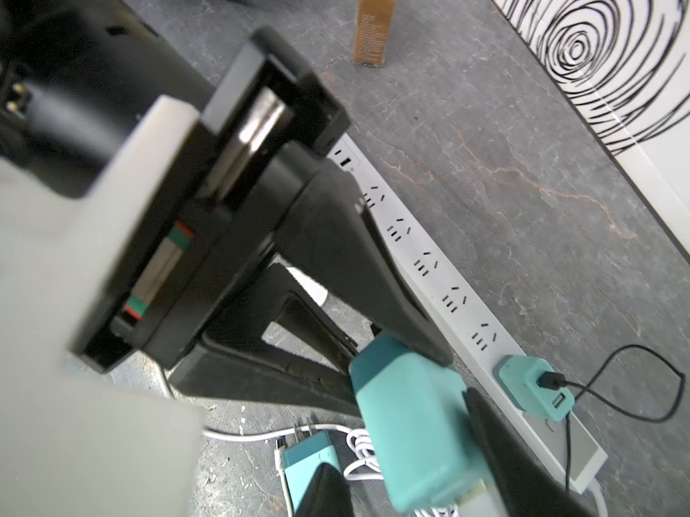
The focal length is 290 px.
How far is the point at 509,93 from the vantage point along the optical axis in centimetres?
40.3

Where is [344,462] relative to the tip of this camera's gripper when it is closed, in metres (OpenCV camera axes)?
(-0.005, 0.125, 0.172)

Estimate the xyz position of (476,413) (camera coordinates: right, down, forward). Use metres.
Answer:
(0.035, 0.039, 0.076)

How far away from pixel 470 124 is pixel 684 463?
460 millimetres

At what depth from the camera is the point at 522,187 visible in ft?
1.232

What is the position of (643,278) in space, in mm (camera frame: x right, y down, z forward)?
(406, 26, 374)

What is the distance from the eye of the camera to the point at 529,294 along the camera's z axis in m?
0.345

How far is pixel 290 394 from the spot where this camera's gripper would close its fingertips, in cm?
3.0

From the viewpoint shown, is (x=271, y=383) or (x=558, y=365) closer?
(x=271, y=383)

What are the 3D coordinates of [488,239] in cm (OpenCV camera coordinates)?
(17.5, -2.2, 34.5)

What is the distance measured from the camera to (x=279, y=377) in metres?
0.107

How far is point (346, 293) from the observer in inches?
3.59

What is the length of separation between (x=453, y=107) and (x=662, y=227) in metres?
0.333

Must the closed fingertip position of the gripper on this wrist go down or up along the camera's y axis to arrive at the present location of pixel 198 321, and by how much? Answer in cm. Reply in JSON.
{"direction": "up", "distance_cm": 3.3}

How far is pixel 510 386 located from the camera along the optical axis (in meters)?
0.263

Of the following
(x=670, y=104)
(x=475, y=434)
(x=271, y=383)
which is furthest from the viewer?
(x=670, y=104)

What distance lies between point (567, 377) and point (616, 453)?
0.290 feet

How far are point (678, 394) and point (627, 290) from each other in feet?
0.417

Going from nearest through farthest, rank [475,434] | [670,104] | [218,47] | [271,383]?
[475,434] < [271,383] < [218,47] < [670,104]

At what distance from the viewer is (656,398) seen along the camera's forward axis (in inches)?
13.32

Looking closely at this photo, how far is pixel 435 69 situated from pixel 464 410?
1.327ft

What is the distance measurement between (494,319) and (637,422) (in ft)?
0.730

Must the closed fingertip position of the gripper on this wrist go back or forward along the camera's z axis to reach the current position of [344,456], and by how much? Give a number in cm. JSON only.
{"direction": "forward", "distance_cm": 17.3}

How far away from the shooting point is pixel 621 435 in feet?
1.038

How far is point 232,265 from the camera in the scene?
0.277ft

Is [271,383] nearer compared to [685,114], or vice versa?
[271,383]

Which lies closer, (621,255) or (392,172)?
(392,172)
